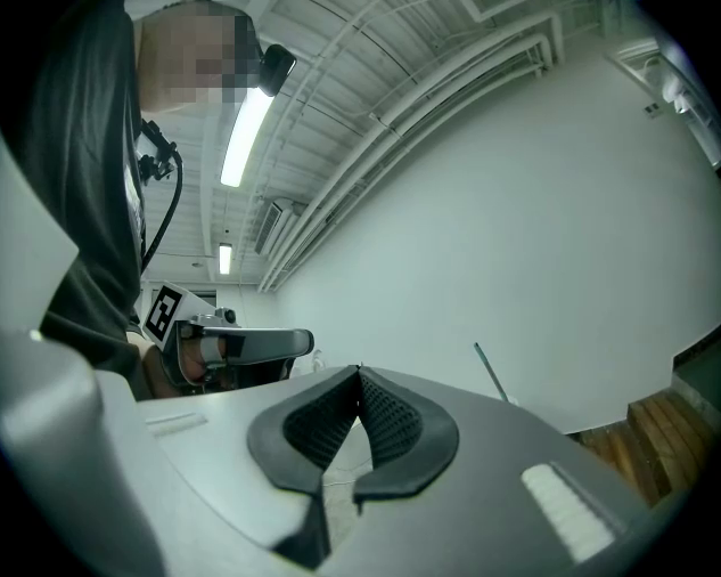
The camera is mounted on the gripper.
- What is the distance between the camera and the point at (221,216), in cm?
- Roughly 180.5 cm.
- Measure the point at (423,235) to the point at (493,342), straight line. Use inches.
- Roughly 35.5 in.
